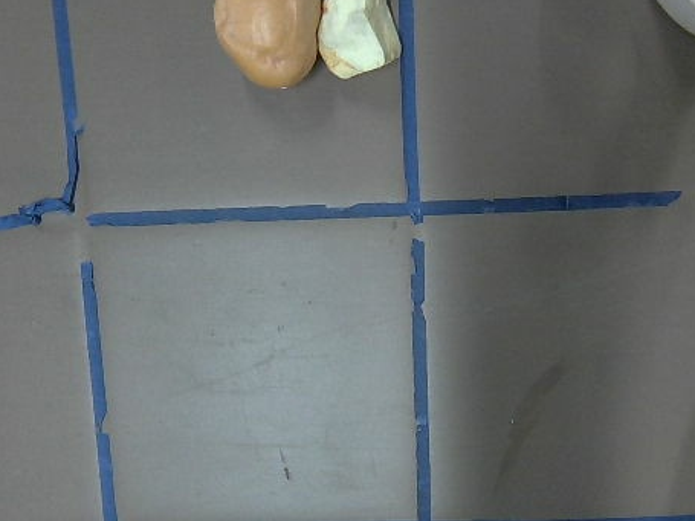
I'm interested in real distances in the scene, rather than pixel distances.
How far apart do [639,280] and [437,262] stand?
0.142 m

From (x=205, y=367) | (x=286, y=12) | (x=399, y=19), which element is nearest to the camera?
(x=286, y=12)

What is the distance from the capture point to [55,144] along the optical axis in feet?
1.707

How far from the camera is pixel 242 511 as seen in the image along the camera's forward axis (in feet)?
1.746

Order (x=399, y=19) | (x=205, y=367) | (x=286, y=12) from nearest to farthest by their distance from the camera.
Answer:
1. (x=286, y=12)
2. (x=399, y=19)
3. (x=205, y=367)

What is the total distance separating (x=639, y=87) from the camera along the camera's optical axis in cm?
47.7

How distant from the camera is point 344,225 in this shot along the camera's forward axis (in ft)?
1.659

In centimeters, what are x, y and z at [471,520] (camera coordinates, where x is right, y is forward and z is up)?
(9.2, 51.5, -19.4)

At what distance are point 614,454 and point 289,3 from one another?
1.249 ft

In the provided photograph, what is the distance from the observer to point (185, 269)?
0.520 m

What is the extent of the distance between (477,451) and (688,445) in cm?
15.3

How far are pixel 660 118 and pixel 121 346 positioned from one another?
1.360ft

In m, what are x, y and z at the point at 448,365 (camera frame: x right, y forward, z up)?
(0.073, 0.507, -0.076)

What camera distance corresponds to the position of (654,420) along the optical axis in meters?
0.495

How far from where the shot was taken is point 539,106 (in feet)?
1.590

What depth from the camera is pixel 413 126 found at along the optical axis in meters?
0.495

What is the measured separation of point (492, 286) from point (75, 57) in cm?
33.2

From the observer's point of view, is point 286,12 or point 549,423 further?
point 549,423

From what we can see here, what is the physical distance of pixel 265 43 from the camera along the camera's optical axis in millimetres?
451

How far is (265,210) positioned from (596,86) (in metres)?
0.244

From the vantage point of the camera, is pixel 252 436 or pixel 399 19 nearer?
pixel 399 19

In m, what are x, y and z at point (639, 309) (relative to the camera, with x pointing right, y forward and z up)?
(0.206, 0.489, -0.034)

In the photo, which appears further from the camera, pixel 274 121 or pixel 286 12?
pixel 274 121
